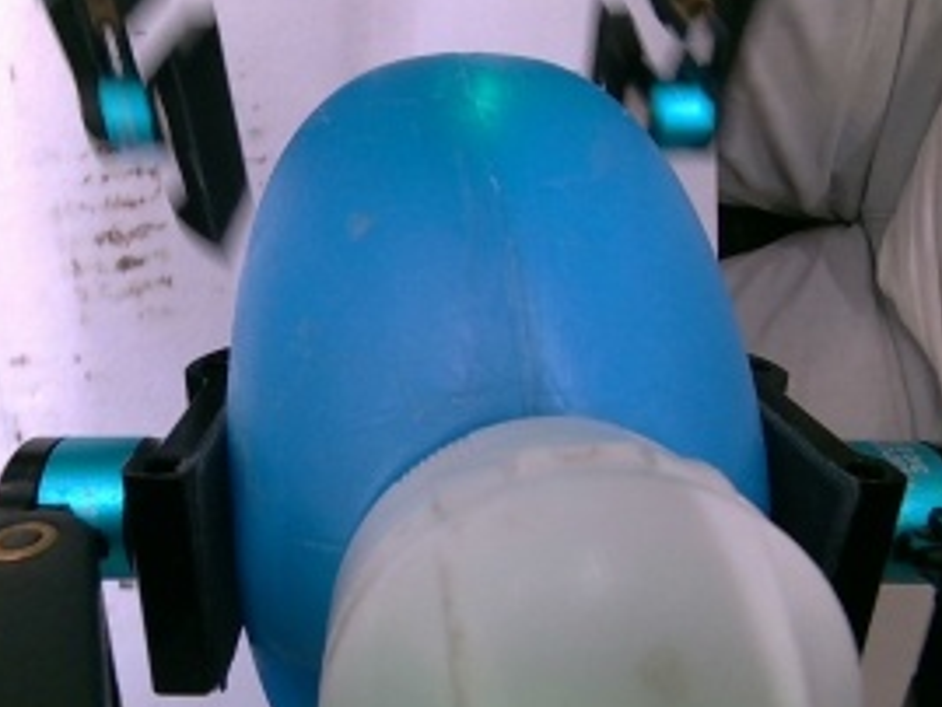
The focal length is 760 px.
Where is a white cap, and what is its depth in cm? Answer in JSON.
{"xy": [593, 638], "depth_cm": 5.2}
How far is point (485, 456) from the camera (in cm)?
6.4
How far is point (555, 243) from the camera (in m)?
0.083
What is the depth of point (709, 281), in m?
0.092
